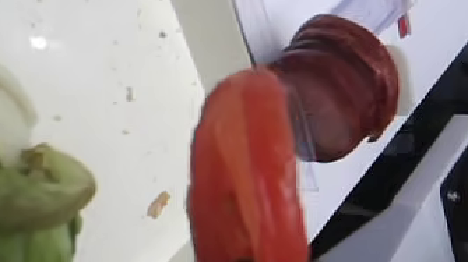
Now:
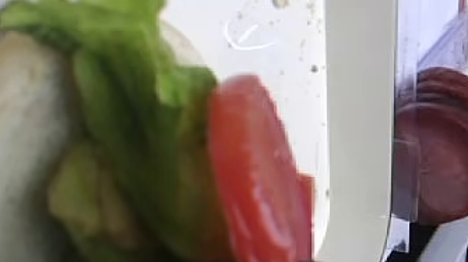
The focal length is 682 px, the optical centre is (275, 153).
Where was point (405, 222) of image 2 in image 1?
[310, 163]
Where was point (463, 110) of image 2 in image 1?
[330, 52]
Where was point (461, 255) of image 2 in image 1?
[434, 192]
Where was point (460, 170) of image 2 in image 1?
[332, 108]
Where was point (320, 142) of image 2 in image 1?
[194, 100]
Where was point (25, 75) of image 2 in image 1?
out of view
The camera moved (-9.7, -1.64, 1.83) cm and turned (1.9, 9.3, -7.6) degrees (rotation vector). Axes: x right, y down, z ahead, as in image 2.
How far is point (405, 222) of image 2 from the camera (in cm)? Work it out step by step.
In image 1: (310, 163)
Lens distortion: small
Corrected for the turn = (310, 163) rotated by (-1.9, -9.3, 7.6) degrees = (196, 183)
Disparity in x = 196 − 405 = -209 px
Pixels from centre = 196 − 275 = -79 px
Depth = (focal length × move right − pixels from centre × move ahead) ÷ disparity = (682 × (-9.7) − (-79) × 1.83) ÷ (-209) = (-6615.4 − (-144.57)) ÷ (-209) = -6470.83 ÷ (-209) = 31.0 cm
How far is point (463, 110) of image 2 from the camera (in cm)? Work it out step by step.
In image 1: (330, 52)
Lens distortion: small
Corrected for the turn = (330, 52) rotated by (-1.9, -9.3, 7.6) degrees = (231, 76)
Disparity in x = 231 − 463 = -232 px
Pixels from centre = 231 − 275 = -44 px
Depth = (focal length × move right − pixels from centre × move ahead) ÷ disparity = (682 × (-9.7) − (-44) × 1.83) ÷ (-232) = (-6615.4 − (-80.52)) ÷ (-232) = -6534.88 ÷ (-232) = 28.2 cm
